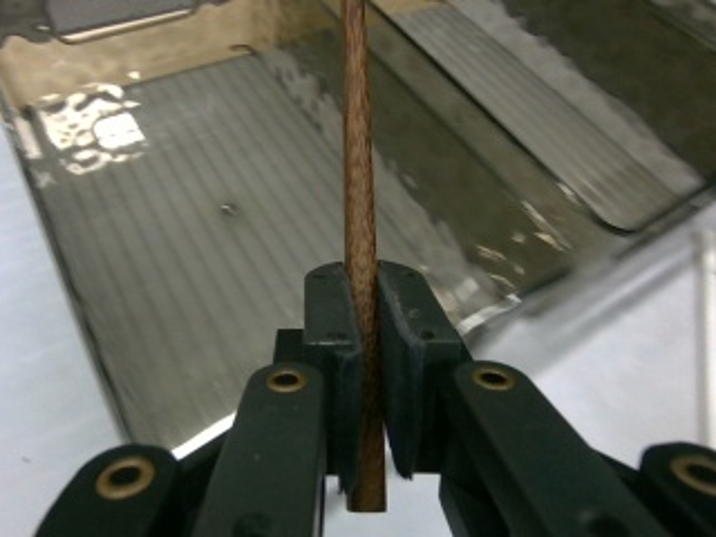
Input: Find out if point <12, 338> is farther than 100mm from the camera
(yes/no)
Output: yes
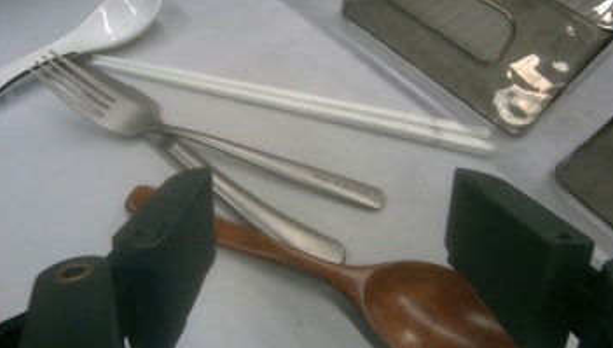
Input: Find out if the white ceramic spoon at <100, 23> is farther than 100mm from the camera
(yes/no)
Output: yes
